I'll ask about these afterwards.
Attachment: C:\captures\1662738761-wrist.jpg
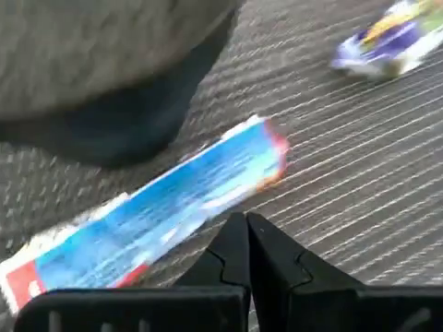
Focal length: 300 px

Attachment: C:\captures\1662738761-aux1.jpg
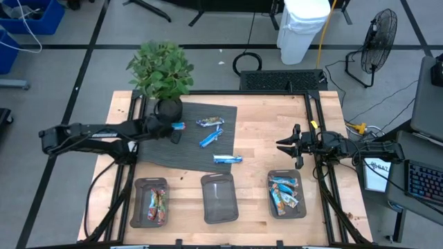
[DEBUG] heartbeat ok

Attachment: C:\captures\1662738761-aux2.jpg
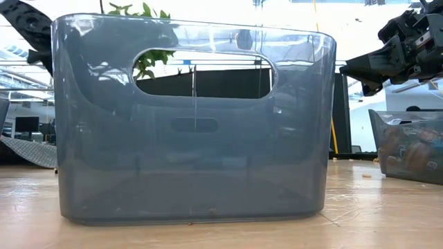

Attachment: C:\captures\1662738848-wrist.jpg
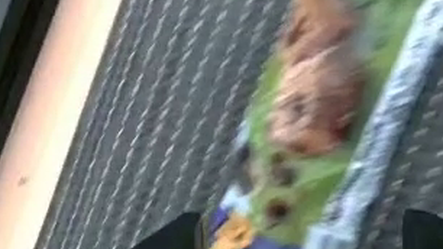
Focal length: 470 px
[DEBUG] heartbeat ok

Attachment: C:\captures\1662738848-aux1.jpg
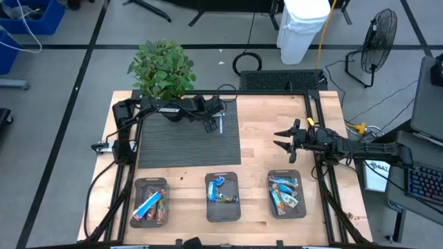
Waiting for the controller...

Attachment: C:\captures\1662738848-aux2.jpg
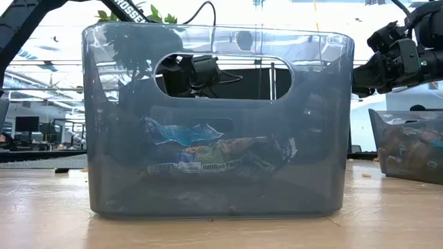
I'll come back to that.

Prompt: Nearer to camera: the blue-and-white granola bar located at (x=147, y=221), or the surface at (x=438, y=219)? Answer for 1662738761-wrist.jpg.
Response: The blue-and-white granola bar located at (x=147, y=221).

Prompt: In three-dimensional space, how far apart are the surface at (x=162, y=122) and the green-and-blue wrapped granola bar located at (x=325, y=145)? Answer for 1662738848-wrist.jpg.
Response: 6.4 centimetres.

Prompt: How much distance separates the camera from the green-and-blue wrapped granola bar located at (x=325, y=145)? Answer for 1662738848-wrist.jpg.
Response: 11.8 centimetres.

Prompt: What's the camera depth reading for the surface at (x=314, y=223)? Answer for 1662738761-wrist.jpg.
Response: 15.8 centimetres.

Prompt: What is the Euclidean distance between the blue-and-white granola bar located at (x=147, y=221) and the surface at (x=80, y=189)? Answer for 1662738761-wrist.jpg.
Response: 4.1 centimetres.

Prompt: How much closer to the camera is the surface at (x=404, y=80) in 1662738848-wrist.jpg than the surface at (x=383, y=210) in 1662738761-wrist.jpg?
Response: 5.3 centimetres.

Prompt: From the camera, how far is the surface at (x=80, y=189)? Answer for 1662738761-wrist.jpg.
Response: 14.9 centimetres.

